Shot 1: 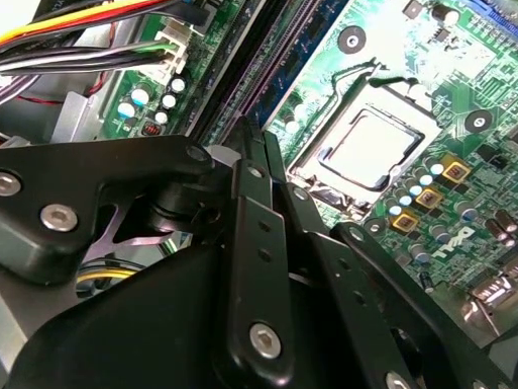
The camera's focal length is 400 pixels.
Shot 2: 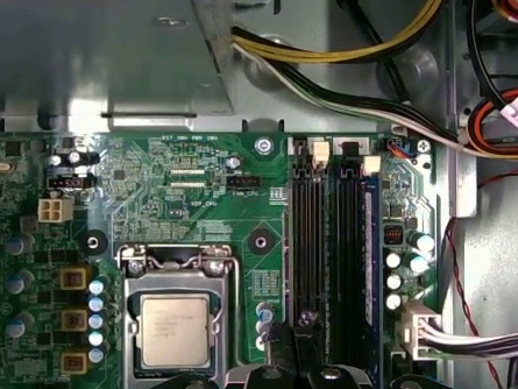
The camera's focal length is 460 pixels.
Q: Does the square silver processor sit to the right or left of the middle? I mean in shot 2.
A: Left.
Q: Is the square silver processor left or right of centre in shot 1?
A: Right.
